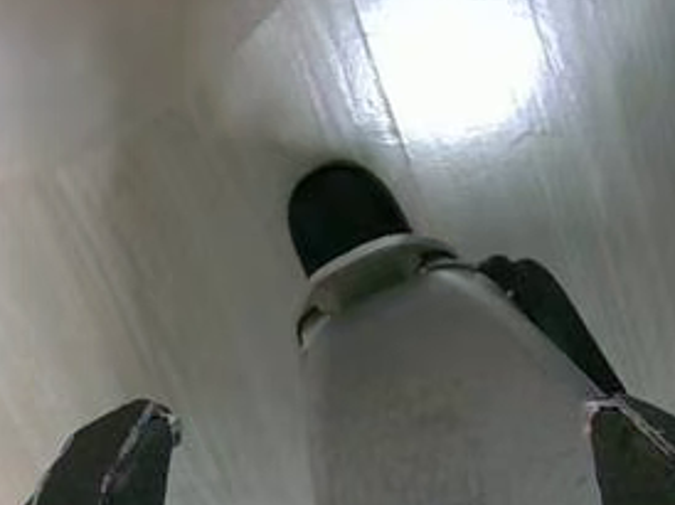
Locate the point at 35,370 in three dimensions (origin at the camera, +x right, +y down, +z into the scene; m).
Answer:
(-0.188, 0.074, 0.624)

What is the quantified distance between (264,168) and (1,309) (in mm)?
186

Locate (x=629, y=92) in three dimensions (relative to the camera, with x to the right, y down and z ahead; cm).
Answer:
(17.7, -9.6, 62.3)

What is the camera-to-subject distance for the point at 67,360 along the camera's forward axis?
0.62 metres

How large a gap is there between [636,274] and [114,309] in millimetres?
327

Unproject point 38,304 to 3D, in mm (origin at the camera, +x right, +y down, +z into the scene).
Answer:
(-184, 32, 618)

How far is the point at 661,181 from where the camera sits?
0.63 meters

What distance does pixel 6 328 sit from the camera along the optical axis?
2.031ft

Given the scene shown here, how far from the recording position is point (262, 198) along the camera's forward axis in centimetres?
61.3

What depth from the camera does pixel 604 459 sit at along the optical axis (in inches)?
4.27

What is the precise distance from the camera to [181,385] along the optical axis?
63.5 centimetres

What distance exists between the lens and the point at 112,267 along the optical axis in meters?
0.62

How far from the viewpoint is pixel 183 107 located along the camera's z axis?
0.62m

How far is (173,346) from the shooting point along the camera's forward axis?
623mm
